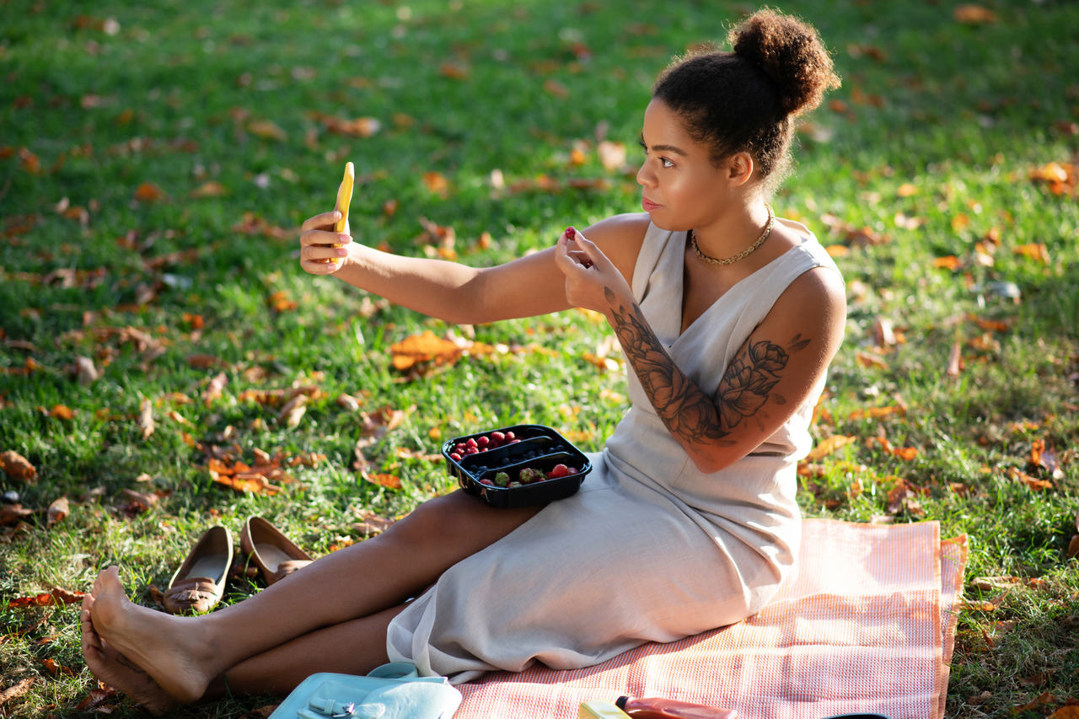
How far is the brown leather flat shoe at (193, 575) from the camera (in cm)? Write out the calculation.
Edge pixels: (227, 529), (170, 613)
Physical size across the line of sight ~ 33.3 cm
Apparent size = sqrt((227 - 170)**2 + (613 - 529)**2) = 102 px
Focal length ~ 960 px
Depth = focal length * physical size / apparent size = 960 * 33.3 / 102 = 313.4 cm
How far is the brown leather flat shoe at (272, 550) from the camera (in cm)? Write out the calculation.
Edge pixels: (249, 517), (290, 573)
Physical size across the line of sight ~ 23.6 cm
Apparent size = sqrt((290 - 249)**2 + (573 - 517)**2) = 69 px
Depth = focal length * physical size / apparent size = 960 * 23.6 / 69 = 328.3 cm
